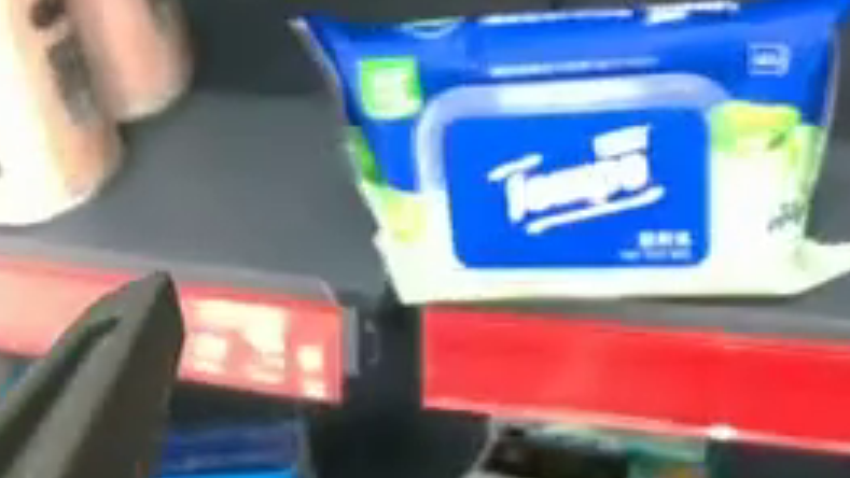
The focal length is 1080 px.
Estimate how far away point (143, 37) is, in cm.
51.1
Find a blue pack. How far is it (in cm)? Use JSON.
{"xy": [596, 146], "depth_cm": 37.2}
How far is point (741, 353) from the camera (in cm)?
38.5
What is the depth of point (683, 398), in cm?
39.4
